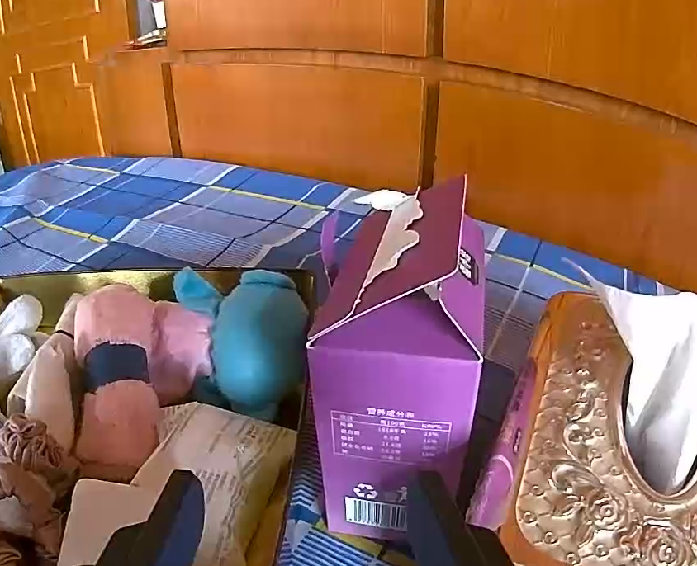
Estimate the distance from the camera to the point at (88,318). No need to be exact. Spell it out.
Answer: two hundred eighty-one millimetres
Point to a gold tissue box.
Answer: (646,471)
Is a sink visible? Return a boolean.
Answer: false
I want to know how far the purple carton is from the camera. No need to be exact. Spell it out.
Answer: one hundred seventy-two millimetres
